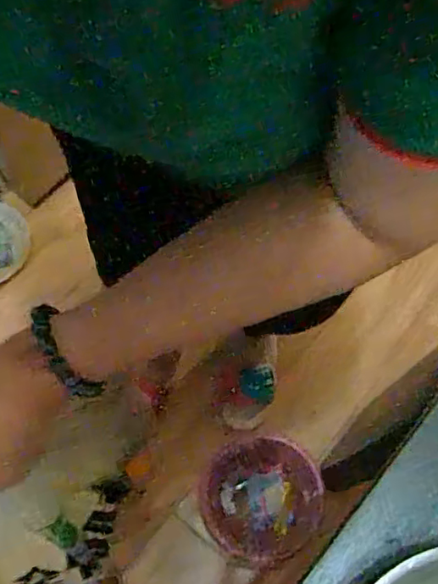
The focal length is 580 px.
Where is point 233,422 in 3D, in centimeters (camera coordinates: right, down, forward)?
(3.3, 27.6, 119.3)

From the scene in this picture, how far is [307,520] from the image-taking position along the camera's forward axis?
1.093m

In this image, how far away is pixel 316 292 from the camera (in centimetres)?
33.4

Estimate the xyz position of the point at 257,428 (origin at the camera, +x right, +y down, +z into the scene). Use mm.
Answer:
(83, 287, 1179)

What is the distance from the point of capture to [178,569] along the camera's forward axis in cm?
109.1

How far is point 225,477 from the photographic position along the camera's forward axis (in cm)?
115.1

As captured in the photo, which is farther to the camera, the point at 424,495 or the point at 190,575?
the point at 190,575

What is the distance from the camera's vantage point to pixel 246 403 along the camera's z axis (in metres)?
1.198

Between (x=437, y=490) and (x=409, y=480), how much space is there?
0.024 m

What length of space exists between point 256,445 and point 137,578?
1.129ft

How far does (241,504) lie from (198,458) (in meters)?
0.137

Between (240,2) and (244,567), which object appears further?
(244,567)

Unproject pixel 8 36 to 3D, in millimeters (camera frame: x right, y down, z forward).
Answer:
(-118, -143, 349)

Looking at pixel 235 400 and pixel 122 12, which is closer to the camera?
pixel 122 12

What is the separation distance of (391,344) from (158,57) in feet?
3.438

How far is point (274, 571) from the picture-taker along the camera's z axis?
1063mm

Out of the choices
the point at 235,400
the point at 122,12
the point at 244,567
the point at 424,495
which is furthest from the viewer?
the point at 235,400

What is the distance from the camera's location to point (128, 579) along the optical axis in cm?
110.2

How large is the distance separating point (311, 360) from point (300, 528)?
0.375 meters

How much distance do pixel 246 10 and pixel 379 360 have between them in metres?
1.055

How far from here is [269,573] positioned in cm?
106.3

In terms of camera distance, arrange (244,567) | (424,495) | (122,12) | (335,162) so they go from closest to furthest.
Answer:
1. (335,162)
2. (122,12)
3. (424,495)
4. (244,567)

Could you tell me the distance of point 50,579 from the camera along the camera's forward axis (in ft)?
1.693
